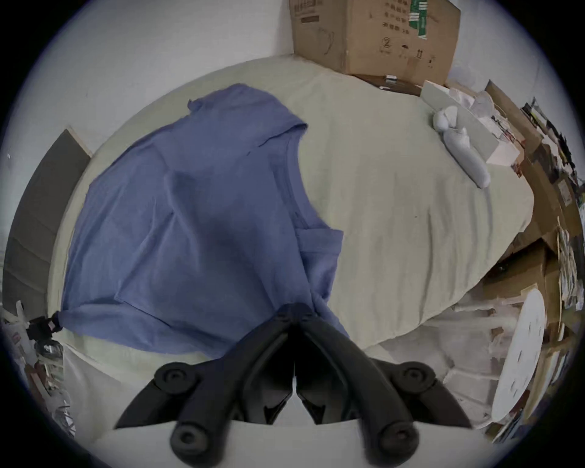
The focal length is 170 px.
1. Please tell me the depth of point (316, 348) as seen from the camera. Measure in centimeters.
Close to 6.6 centimeters.
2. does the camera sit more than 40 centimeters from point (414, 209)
No.
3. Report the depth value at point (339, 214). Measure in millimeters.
Around 160 millimeters.
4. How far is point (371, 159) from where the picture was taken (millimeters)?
About 188 millimeters.
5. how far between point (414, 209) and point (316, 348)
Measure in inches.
It's about 6.7 inches.
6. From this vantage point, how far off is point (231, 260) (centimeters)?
It's about 14.6 centimeters away.
